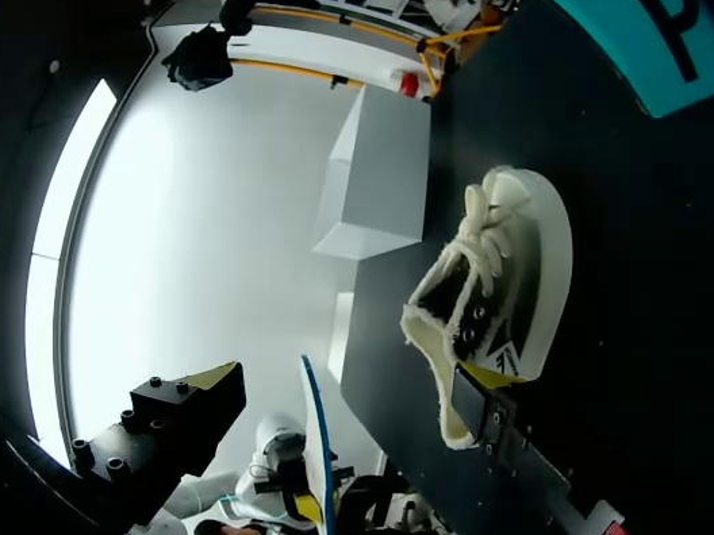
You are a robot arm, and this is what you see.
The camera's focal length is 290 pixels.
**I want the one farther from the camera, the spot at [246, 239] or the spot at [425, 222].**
spot at [246, 239]

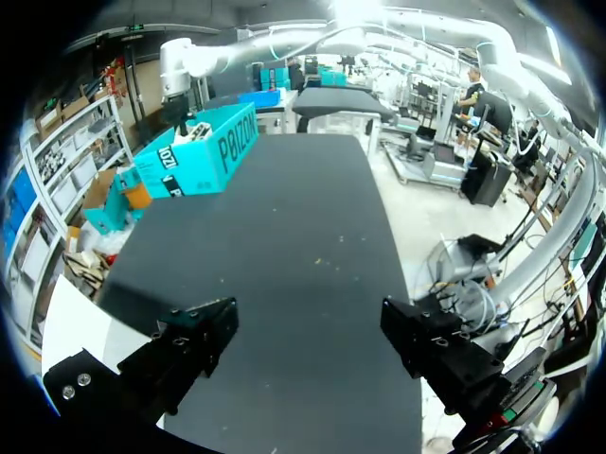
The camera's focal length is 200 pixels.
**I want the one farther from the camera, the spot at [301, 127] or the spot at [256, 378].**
spot at [301, 127]

